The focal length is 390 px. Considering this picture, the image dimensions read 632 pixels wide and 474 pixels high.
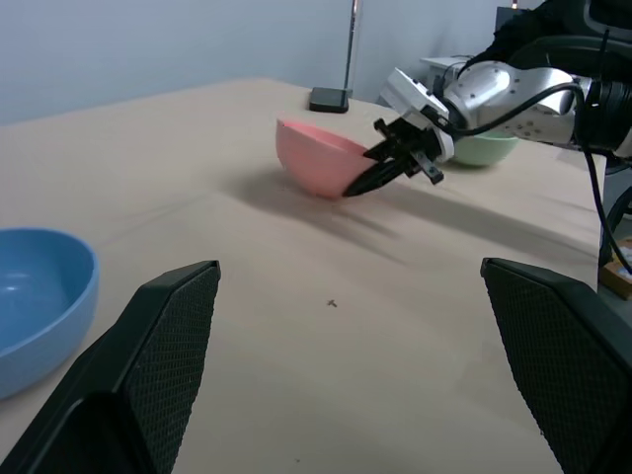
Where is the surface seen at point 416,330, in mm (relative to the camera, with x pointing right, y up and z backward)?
(72, -66, -280)

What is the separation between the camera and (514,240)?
39.7cm

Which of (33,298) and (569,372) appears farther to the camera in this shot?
(33,298)

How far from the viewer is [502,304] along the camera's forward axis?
9.3cm

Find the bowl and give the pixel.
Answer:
(316, 163)

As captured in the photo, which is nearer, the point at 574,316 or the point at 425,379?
the point at 574,316

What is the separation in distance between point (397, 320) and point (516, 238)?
196mm

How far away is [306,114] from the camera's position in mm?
755

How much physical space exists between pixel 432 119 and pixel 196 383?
343 millimetres

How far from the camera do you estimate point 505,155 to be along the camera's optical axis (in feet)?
1.82

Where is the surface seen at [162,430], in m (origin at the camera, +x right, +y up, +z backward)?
(-0.026, -0.033, -0.066)

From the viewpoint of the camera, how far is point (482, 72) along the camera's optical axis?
0.39 meters

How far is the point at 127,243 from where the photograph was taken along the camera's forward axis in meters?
0.35

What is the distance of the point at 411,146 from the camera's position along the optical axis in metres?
0.39

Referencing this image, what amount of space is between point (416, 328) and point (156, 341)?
24.3 cm

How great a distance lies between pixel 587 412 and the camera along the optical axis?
0.209 ft

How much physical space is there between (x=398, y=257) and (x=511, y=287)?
0.884ft

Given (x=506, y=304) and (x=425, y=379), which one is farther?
(x=425, y=379)
